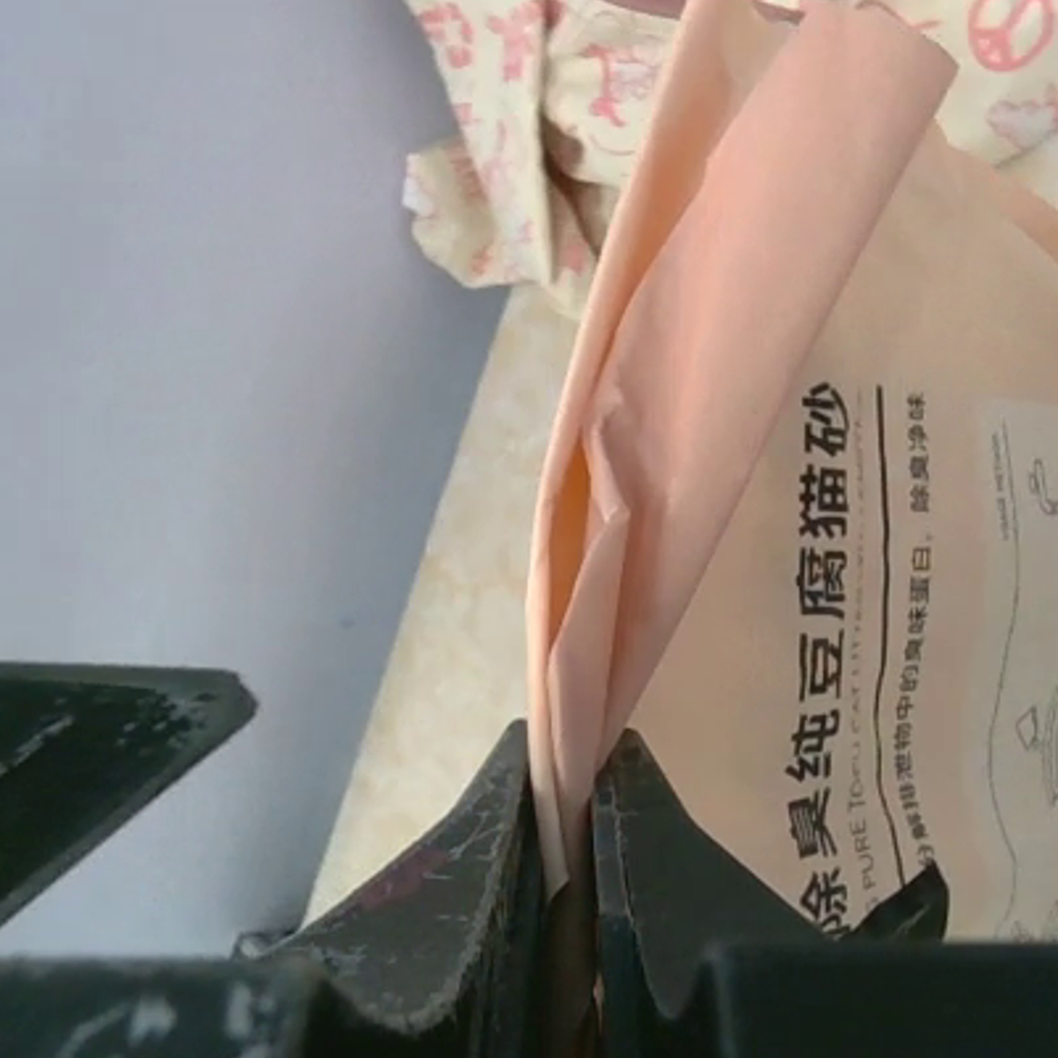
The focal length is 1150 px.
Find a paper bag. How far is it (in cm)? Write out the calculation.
Pixel: (908, 568)
Opposite edges: (910, 32), (910, 877)
Size in pixels = 877 - 32 = 845 px
Real size ≈ 12.6 cm
Distance = focal length · real size / size in pixels = 1150 · 12.6 / 845 = 17.1 cm
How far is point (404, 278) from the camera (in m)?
0.638
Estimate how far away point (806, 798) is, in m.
0.168
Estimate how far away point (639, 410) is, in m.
0.129
